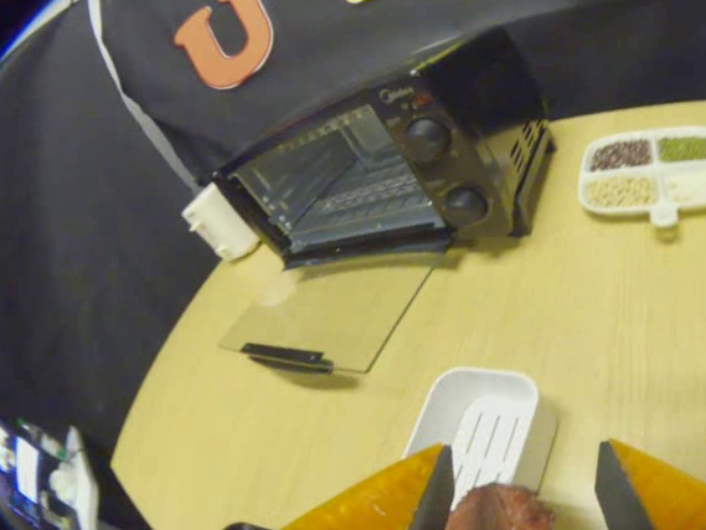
The camera sees the white block at (220, 220) at a depth of 74.7 cm.
The camera sees the small white ribbed tray at (491, 416) at a depth of 21.9 cm.
The camera sees the spot at (568, 186) at a depth of 37.1 cm.
